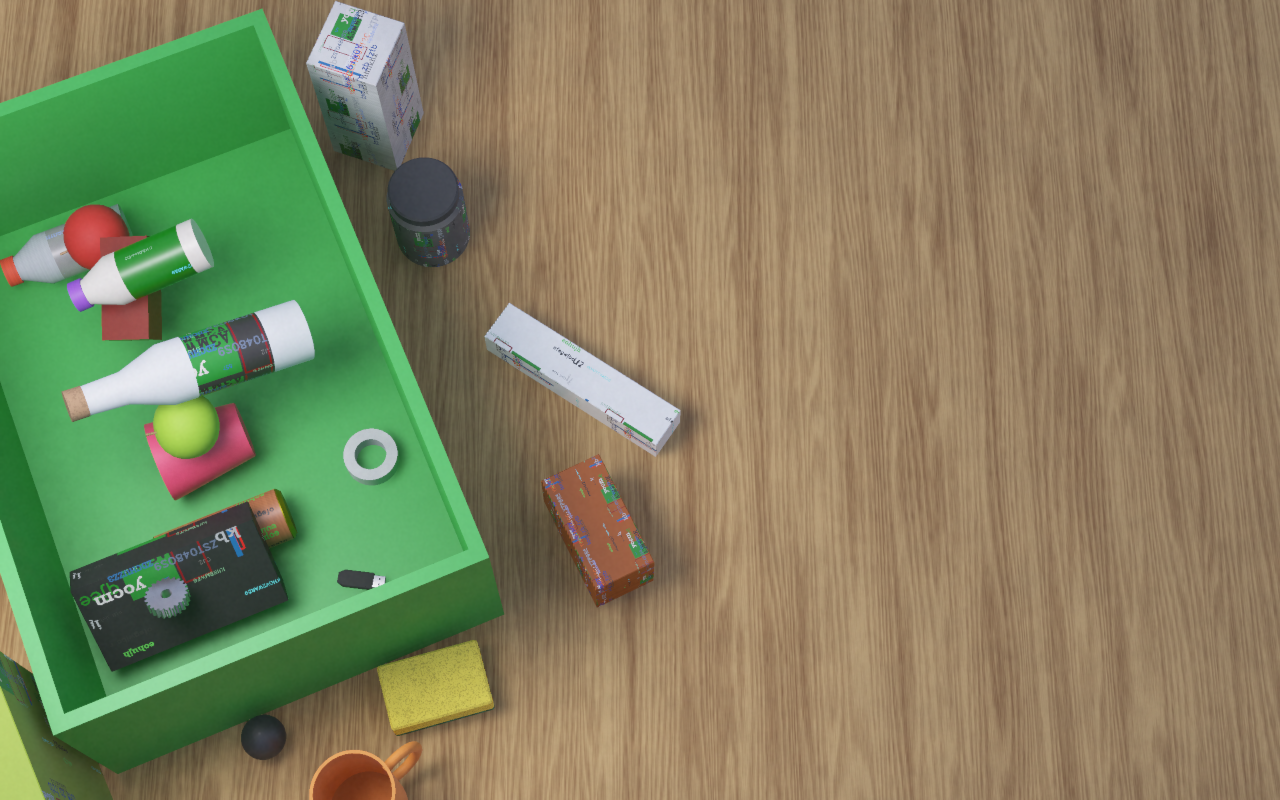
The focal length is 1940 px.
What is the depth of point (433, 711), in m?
1.848
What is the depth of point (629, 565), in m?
1.857
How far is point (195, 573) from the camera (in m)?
1.843
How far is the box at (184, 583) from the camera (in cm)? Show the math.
Actual size ≈ 18.2 cm
Edges: (87, 623), (269, 549)
Size in pixels = √((269 - 87)² + (623 - 549)²) = 196 px
Distance from the camera = focal length × actual size / size in pixels = 1940 × 18.2 / 196 = 180.1 cm
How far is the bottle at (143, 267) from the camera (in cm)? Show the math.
Actual size ≈ 14.3 cm
Edges: (71, 299), (206, 241)
Size in pixels = √((206 - 71)² + (299 - 241)²) = 147 px
Distance from the camera = focal length × actual size / size in pixels = 1940 × 14.3 / 147 = 188.7 cm
